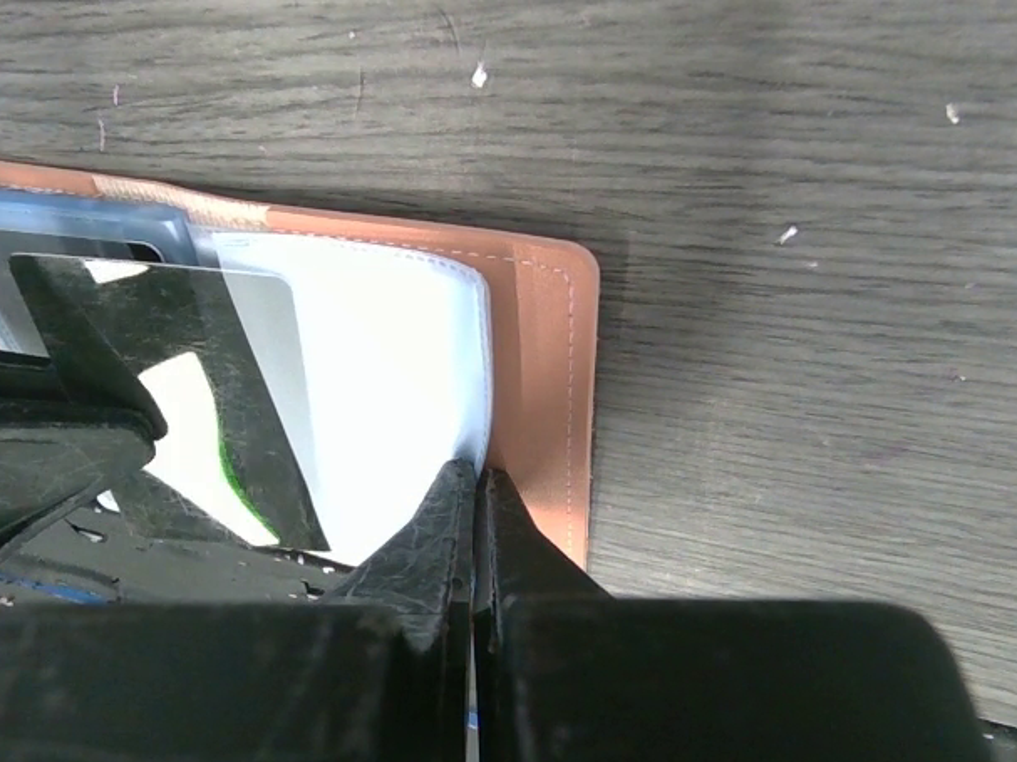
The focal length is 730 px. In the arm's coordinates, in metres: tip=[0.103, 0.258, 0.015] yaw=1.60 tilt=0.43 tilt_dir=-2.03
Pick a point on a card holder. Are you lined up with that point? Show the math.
Card holder: pixel (543, 386)
Spot straight below the gripper: (490, 463)
Offset right in the picture: about 0.012 m
Offset up in the picture: about 0.027 m
Picture right, in the arm's axes = (cos(yaw), sin(yaw)) = (cos(1.60), sin(1.60)) = (-0.029, 1.000)
Picture up, in the arm's axes = (-sin(yaw), cos(yaw)) = (-1.000, -0.029)
Move = offset right * picture right + offset up * picture up = 0.012 * (-0.029, 1.000) + 0.027 * (-1.000, -0.029) = (-0.027, 0.011) m
Goal = tip + move = (0.103, 0.258) + (-0.027, 0.011) = (0.076, 0.269) m
Distance to move = sqrt((-0.027)^2 + 0.011^2) = 0.029 m
Lined up (within 0.02 m)? 0.029 >= 0.02, so no
